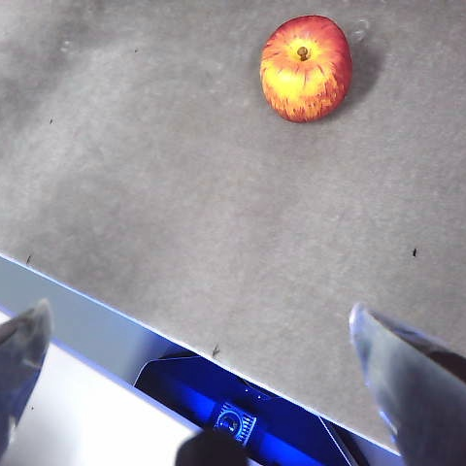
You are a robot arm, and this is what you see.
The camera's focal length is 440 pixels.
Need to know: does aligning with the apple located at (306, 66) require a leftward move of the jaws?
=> Nope
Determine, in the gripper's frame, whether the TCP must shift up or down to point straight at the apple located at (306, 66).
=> Up
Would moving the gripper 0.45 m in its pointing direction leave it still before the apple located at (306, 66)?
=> Nope
